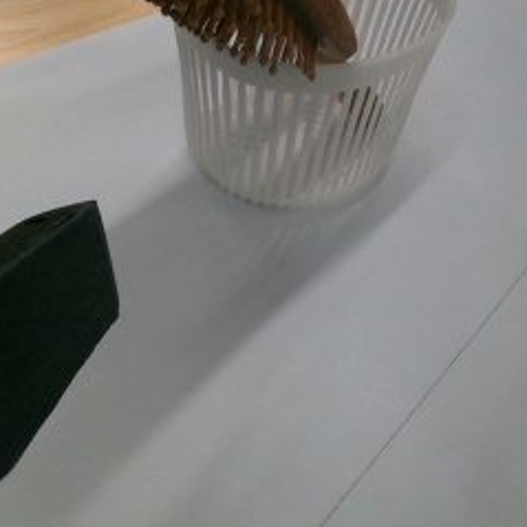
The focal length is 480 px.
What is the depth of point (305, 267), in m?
0.239
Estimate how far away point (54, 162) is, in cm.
24.9
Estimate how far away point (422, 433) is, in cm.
20.3
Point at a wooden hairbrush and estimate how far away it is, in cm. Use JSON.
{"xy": [294, 31], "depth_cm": 16.1}
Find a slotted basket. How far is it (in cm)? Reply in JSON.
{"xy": [294, 135], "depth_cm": 20.6}
